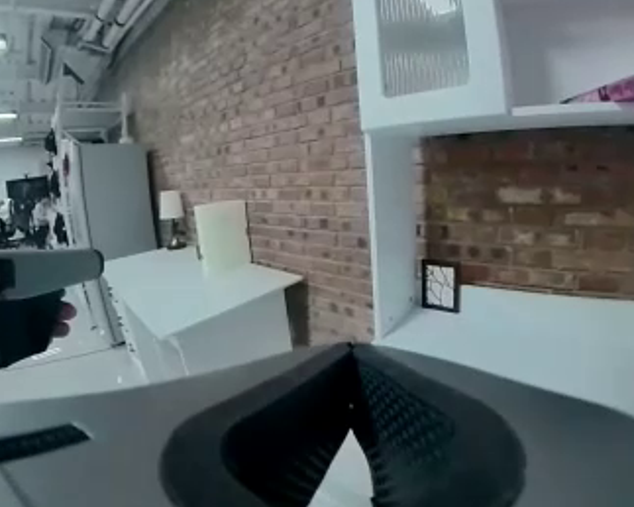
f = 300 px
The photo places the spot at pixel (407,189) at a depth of 76.1 cm.
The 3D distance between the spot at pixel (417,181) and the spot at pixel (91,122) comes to 315.2 cm.
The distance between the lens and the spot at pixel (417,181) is 86.4 cm.
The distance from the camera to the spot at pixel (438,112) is 47.2 cm.
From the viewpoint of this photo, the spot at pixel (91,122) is 241.1 cm away.
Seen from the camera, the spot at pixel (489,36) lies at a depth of 36.7 cm.
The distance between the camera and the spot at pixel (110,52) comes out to 219.7 cm.
